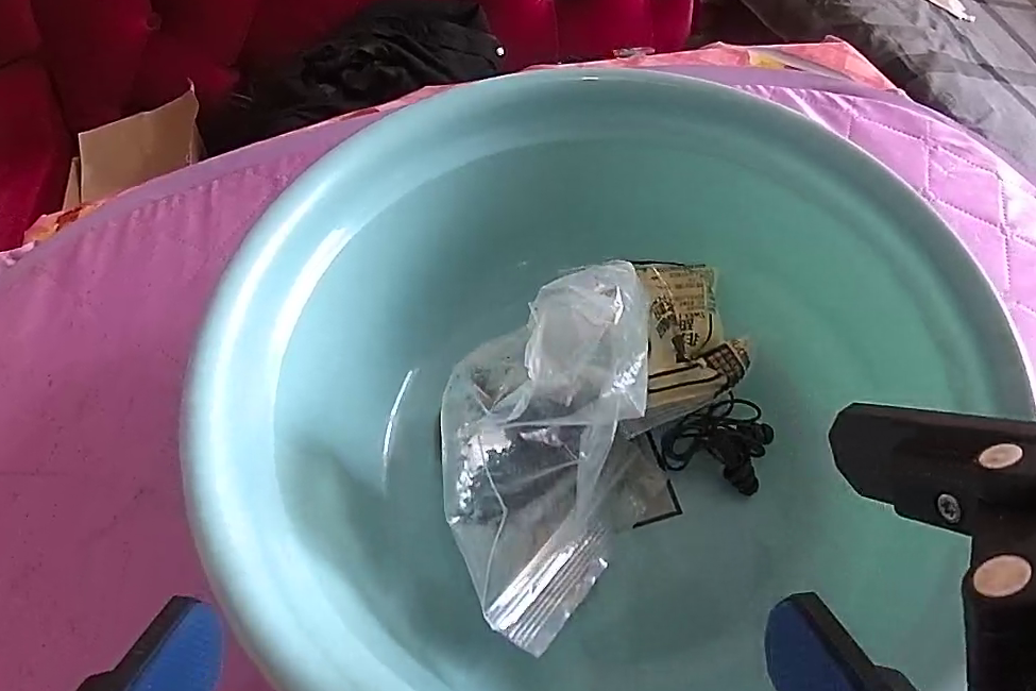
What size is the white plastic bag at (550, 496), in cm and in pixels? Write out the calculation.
Actual size ~ 10.3 cm
Opposite edges: (541, 289), (556, 635)
Size in the image = sqrt((556 - 541)**2 + (635 - 289)**2) = 346 px
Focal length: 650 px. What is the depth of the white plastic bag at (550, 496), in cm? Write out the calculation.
Distance = focal length * actual size / size in the image = 650 * 10.3 / 346 = 19.3 cm
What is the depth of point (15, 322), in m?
0.308
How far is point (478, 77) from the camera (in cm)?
82.2
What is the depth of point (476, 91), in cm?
23.9
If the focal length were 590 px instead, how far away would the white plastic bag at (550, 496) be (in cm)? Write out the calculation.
Distance = focal length * actual size / size in the image = 590 * 10.3 / 346 = 17.6 cm
